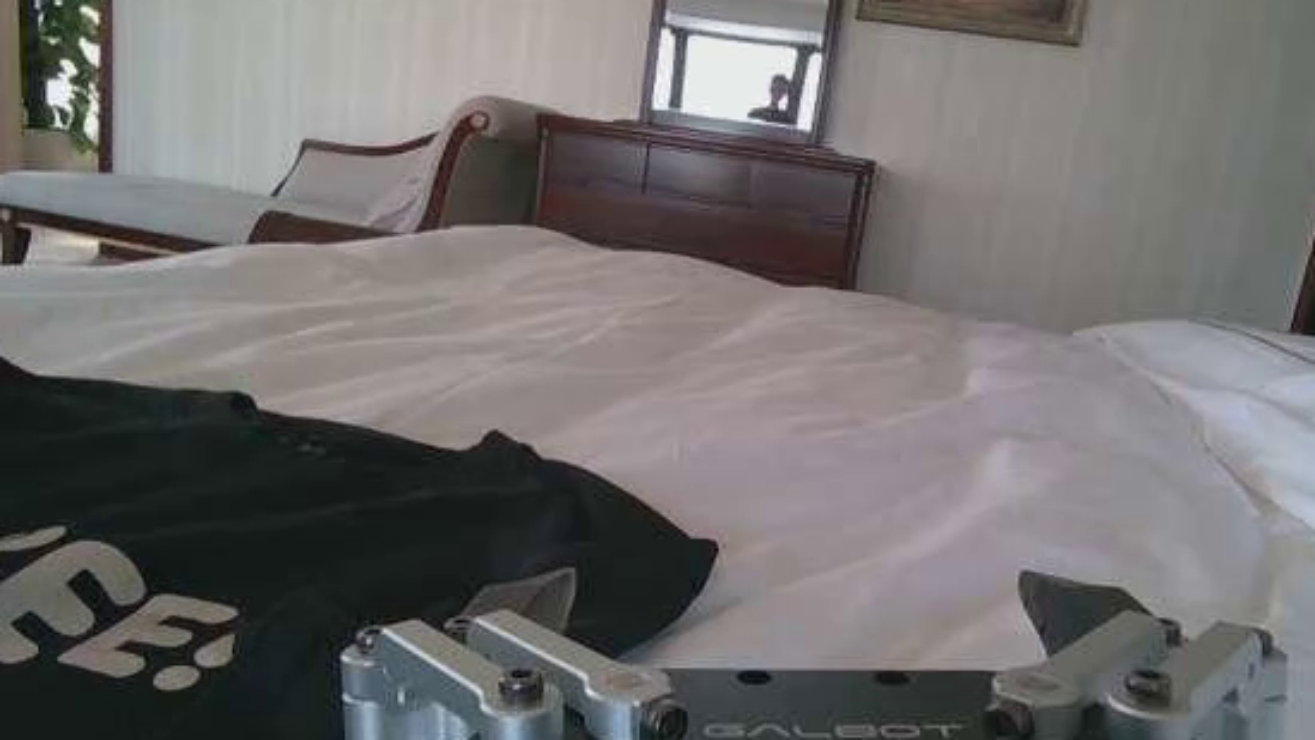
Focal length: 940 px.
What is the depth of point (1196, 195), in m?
3.377
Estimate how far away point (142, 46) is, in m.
3.927
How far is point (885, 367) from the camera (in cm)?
100.0
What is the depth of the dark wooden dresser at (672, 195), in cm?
324.4
